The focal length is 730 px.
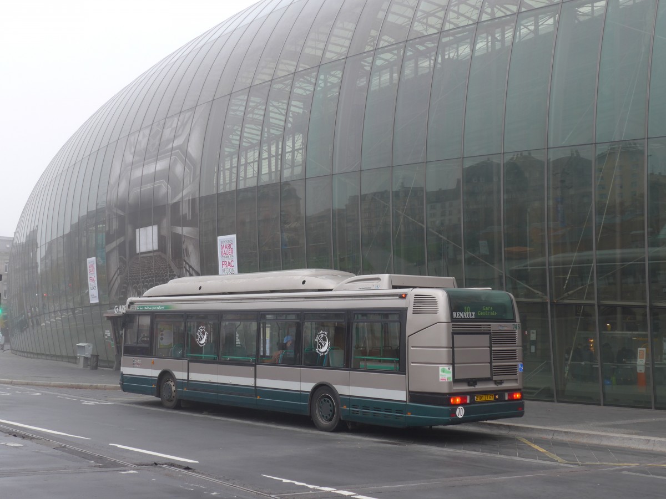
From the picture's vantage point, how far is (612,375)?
1777 cm

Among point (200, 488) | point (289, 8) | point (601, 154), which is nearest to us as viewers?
point (200, 488)

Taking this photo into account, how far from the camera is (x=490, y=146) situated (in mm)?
20000

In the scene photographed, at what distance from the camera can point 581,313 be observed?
18.2m

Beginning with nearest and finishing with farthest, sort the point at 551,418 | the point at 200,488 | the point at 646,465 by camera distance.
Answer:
the point at 200,488, the point at 646,465, the point at 551,418

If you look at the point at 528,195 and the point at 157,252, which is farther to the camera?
the point at 157,252

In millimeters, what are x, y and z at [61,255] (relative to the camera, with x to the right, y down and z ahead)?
(-16334, 385, 43812)

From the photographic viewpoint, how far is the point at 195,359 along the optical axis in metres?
18.0

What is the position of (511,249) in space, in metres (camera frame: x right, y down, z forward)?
(4.77, -0.01, 19.45)

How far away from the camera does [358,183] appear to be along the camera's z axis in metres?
23.3

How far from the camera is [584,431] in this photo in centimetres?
1292

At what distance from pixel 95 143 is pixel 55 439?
32.5 metres

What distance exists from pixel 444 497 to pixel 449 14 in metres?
17.5

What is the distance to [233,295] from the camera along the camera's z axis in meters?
17.2

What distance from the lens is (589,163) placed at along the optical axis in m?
18.2

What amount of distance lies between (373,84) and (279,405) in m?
12.1

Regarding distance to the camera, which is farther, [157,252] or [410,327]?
[157,252]

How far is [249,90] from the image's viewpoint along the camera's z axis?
95.2 ft

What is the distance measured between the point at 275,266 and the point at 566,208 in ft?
37.4

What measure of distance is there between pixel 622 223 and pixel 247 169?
14.7m

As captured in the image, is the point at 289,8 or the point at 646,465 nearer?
the point at 646,465

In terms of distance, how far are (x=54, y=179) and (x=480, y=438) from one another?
41999 millimetres

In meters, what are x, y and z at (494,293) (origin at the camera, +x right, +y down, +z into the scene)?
(3.09, 0.84, 13.88)
